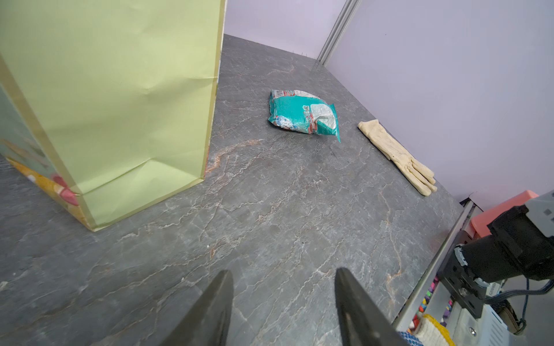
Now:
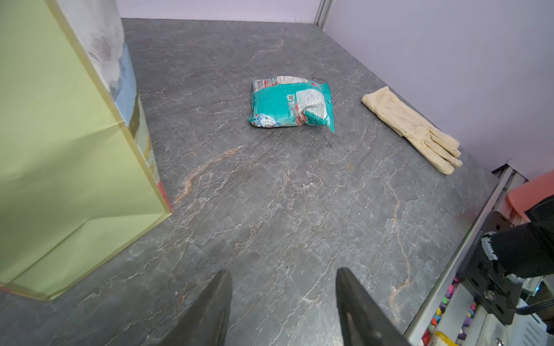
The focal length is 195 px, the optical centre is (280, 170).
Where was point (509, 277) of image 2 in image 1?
[476, 281]
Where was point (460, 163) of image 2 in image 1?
[435, 188]
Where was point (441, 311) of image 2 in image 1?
[426, 302]
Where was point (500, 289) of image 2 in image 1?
[471, 288]
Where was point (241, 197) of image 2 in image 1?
[263, 179]
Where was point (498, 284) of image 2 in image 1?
[469, 284]
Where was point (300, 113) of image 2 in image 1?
[313, 122]
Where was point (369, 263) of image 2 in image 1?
[368, 252]
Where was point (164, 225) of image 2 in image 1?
[196, 188]
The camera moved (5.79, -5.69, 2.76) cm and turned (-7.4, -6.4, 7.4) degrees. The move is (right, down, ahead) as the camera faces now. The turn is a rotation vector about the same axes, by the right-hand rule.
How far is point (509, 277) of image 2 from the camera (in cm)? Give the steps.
In image 1: (476, 281)
Lens distortion: small, but non-square pixels can throw off triangulation
Depth ≈ 28.6 cm
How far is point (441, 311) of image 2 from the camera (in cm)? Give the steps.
In image 1: (426, 302)
Lens distortion: small, but non-square pixels can throw off triangulation
Depth ≈ 25.1 cm
